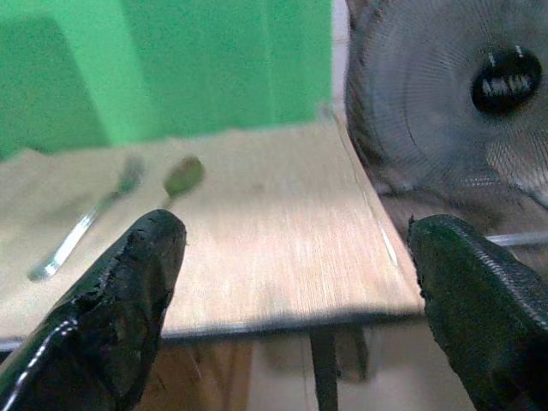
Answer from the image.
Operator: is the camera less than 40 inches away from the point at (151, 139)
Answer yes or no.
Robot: Yes.
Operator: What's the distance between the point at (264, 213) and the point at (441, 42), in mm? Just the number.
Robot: 380
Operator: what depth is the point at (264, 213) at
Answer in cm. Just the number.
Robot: 33.1
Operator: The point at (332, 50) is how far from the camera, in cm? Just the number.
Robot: 44.3
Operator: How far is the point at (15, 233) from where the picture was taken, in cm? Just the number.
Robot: 35.4
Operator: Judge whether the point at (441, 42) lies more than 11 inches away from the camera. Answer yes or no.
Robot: Yes.
